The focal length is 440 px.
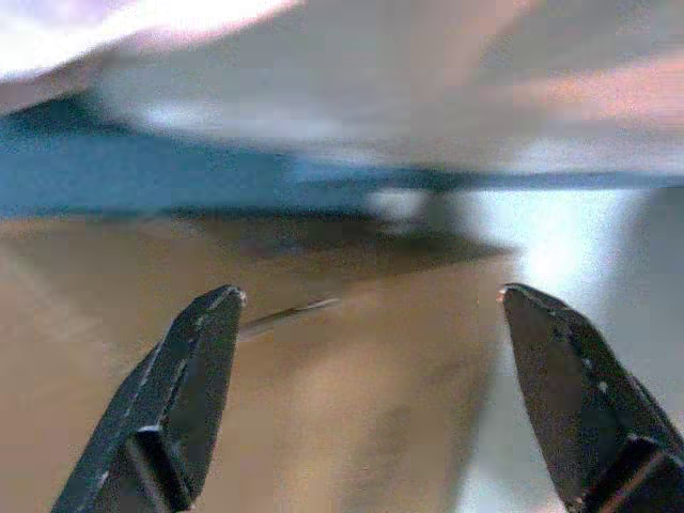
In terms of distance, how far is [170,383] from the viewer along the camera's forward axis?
0.07 metres

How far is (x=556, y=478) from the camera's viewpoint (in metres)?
0.08

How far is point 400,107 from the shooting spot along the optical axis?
0.18 meters

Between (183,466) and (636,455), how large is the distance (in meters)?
0.07

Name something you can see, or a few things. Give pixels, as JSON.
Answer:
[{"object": "floor", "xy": [320, 394]}]

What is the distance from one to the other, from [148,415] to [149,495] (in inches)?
0.52

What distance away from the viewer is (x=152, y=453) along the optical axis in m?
0.07

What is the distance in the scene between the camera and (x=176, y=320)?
89 mm

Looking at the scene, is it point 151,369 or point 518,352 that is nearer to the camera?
point 151,369

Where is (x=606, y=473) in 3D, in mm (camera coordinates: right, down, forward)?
(42, 35, 70)

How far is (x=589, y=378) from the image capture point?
75mm

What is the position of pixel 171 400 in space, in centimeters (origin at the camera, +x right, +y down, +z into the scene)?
(-2.8, 2.3, 7.0)

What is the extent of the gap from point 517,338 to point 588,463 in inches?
1.34

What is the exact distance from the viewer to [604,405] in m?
0.07

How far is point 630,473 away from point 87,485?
3.16 inches

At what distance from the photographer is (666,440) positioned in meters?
0.07

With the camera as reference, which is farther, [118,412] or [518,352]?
[518,352]
